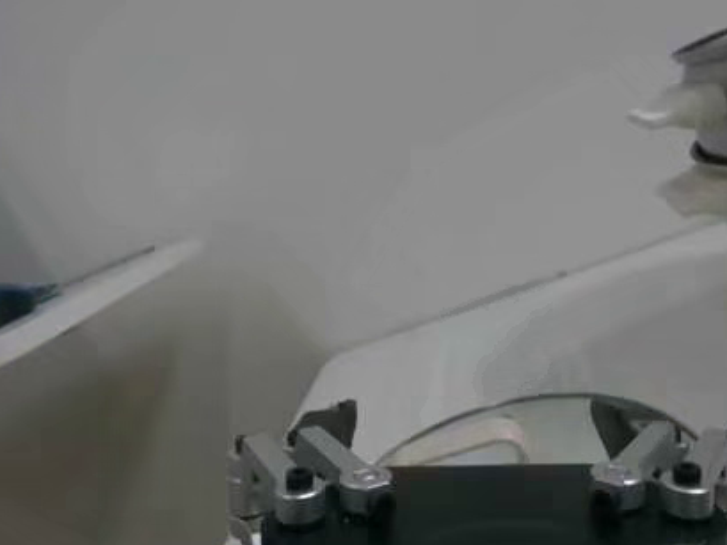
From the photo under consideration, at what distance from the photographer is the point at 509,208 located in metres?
0.693

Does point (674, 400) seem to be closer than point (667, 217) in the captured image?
Yes

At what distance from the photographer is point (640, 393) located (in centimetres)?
40.4

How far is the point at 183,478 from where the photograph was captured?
0.882 meters

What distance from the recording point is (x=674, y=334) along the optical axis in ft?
1.503

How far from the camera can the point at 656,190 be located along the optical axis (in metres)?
0.652

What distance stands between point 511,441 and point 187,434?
0.649m

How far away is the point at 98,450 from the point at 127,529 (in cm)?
13.6

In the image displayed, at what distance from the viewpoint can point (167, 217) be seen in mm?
783

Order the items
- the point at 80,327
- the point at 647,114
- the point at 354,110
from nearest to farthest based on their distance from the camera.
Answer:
the point at 647,114, the point at 354,110, the point at 80,327

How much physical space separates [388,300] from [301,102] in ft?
0.868

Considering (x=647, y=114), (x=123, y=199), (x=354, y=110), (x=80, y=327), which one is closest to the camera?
(x=647, y=114)

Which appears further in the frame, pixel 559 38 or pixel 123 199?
pixel 123 199

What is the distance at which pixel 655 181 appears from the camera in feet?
2.131

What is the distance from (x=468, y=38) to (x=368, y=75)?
4.82 inches

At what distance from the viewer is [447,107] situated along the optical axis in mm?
677

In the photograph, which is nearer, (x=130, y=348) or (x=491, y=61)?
(x=491, y=61)

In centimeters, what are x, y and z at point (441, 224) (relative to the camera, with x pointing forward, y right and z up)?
(71.4, 9.8, 5.9)

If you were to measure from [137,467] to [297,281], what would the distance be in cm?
38.2

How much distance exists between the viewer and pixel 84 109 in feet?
2.520

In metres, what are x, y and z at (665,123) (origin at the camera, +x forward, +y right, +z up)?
(0.339, 0.187, 0.093)

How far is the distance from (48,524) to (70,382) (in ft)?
0.808

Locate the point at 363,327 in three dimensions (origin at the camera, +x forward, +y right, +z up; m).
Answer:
(0.770, 0.002, -0.072)
